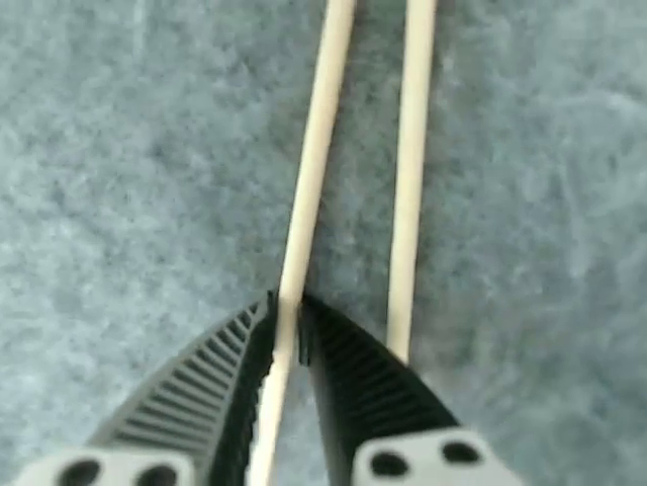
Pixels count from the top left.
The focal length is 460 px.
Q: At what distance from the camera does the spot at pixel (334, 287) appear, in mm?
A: 125 millimeters
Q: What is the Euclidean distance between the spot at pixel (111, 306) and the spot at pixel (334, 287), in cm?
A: 6 centimeters
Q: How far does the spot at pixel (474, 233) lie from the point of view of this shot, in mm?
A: 116 millimeters
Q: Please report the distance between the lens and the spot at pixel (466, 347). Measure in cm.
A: 13 centimeters
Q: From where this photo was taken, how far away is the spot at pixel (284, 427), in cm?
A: 14 centimeters
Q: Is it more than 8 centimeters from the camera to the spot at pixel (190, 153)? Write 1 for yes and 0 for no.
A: 1
